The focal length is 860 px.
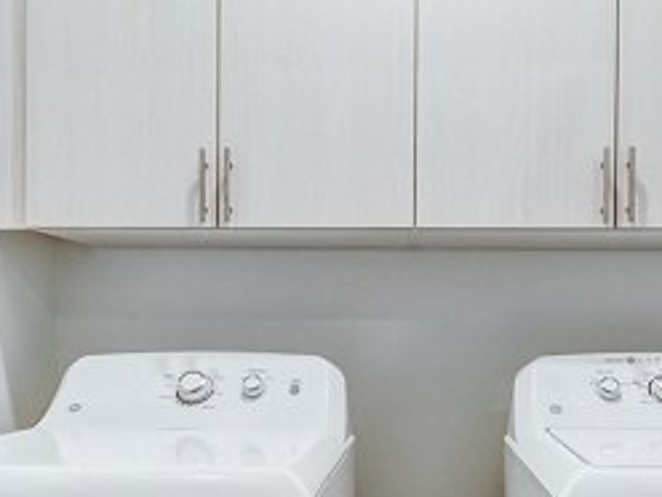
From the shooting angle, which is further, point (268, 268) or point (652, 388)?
point (268, 268)

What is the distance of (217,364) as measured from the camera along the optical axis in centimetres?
184

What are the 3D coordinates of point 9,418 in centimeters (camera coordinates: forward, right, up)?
(194, -70, -38)

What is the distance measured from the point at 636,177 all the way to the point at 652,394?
44 centimetres

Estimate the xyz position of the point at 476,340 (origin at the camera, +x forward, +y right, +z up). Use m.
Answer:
(2.04, 0.35, -0.22)

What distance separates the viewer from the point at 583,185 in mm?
1689

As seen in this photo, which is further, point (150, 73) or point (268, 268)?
point (268, 268)

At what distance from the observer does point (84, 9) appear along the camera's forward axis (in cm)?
180

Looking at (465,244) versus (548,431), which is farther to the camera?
(465,244)

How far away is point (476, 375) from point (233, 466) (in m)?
0.99

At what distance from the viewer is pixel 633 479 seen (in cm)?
106

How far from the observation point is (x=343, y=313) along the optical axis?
2078mm

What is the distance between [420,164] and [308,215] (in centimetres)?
25

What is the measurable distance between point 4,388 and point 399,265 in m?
0.92

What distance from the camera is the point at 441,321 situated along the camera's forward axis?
6.74 ft

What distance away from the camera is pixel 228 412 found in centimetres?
177

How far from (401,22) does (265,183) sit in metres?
0.42

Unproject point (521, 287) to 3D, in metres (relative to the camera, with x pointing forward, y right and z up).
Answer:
(2.04, 0.46, -0.09)

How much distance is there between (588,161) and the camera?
1689 millimetres

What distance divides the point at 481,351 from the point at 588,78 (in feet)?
2.27

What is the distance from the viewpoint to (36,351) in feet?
6.77
